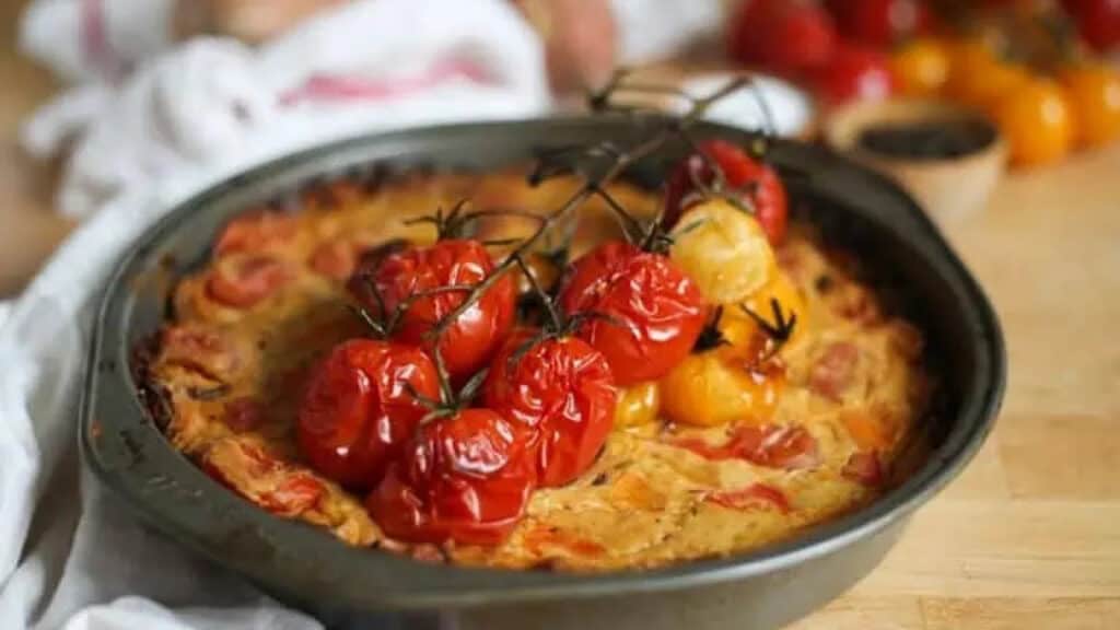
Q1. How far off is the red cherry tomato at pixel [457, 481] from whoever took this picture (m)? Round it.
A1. 0.58 m

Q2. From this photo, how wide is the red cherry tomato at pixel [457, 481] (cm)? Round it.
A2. 4 cm

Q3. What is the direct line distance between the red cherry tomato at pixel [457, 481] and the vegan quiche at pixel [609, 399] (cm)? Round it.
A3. 5 cm

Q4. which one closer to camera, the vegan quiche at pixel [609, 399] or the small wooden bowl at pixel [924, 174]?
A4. the vegan quiche

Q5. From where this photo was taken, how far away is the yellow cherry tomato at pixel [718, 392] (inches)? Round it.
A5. 25 in

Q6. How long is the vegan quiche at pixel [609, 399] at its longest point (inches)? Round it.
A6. 8 in

